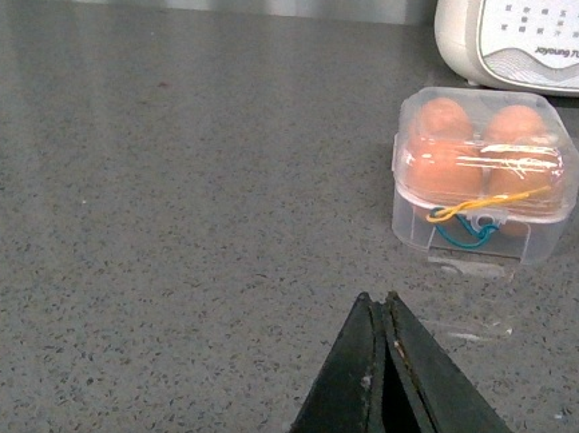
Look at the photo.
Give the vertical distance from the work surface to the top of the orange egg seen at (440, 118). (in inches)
2.5 in
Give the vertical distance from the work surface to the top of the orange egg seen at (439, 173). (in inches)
2.3 in
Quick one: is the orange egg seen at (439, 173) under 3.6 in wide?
yes
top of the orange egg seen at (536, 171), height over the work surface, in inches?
2.4 in
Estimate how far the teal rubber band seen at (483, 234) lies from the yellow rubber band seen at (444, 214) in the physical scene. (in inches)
1.0 in
